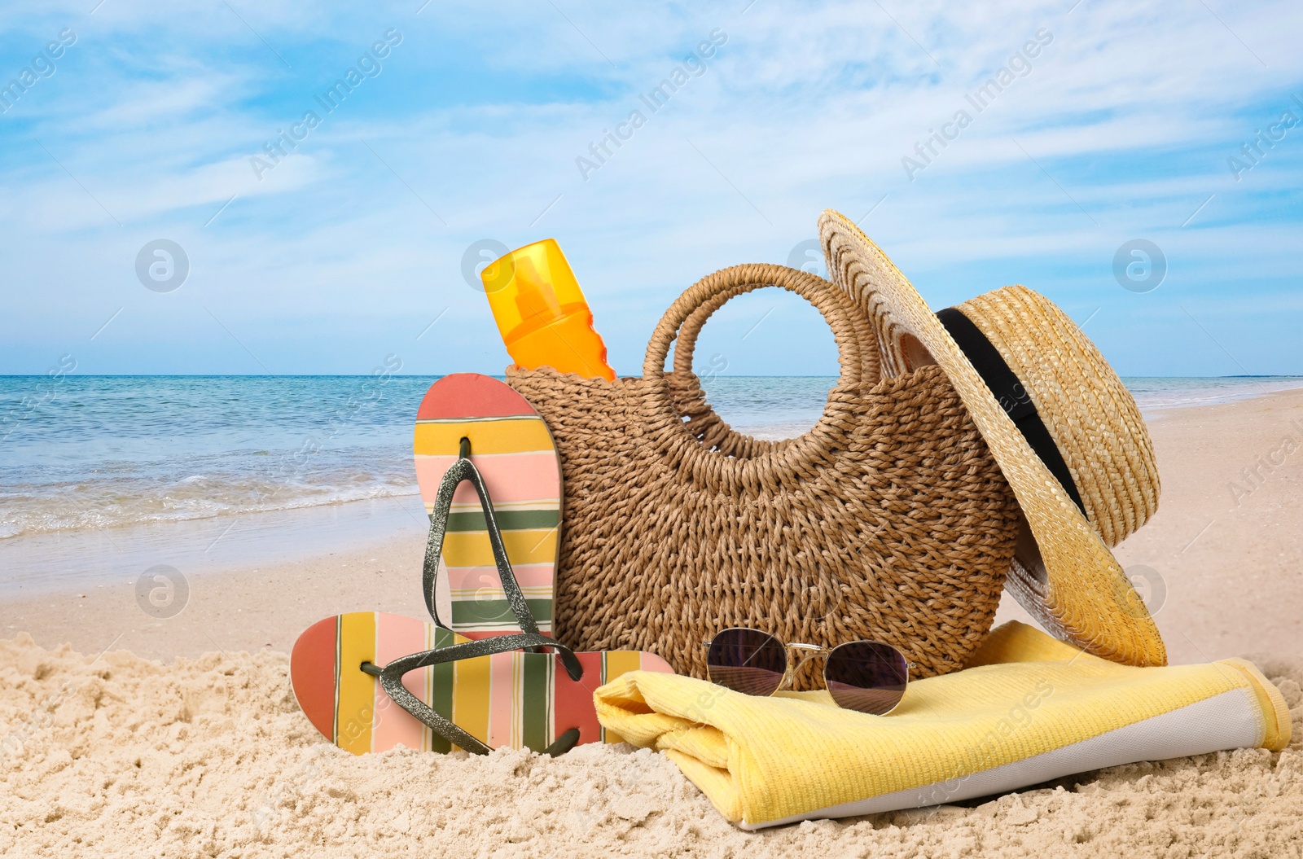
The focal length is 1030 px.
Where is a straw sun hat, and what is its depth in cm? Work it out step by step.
Position in the image: (1029, 437)
Edge pixels: (831, 210), (1166, 659)
Size in pixels = sqrt((1166 - 831)**2 + (659 - 210)**2) = 560 px
True size ~ 37.3 cm
Distance from the camera = focal length * true size / size in pixels = 1030 * 37.3 / 560 = 68.6 cm
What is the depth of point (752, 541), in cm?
71.2
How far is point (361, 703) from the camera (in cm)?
71.2
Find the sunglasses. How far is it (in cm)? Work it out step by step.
Position in the image: (840, 669)
Edge pixels: (708, 656), (909, 679)
Size in pixels = sqrt((909 - 708)**2 + (679 - 656)**2) = 202 px
True size ~ 13.3 cm
Distance from the camera = focal length * true size / size in pixels = 1030 * 13.3 / 202 = 67.8 cm
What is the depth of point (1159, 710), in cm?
60.3
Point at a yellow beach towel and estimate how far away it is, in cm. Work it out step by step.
Position in the image: (940, 731)
Edge pixels: (606, 726), (1283, 705)
Size in pixels = sqrt((1283 - 606)**2 + (726 - 705)**2) = 677 px
True size ~ 39.2 cm
Distance from the camera = focal length * true size / size in pixels = 1030 * 39.2 / 677 = 59.6 cm
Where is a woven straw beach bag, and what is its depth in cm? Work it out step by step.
Position in the image: (773, 503)
Edge pixels: (562, 472), (1015, 535)
Size in pixels = sqrt((1015 - 562)**2 + (535 - 472)**2) = 457 px
True size ~ 31.8 cm
Distance from the camera = focal length * true size / size in pixels = 1030 * 31.8 / 457 = 71.7 cm
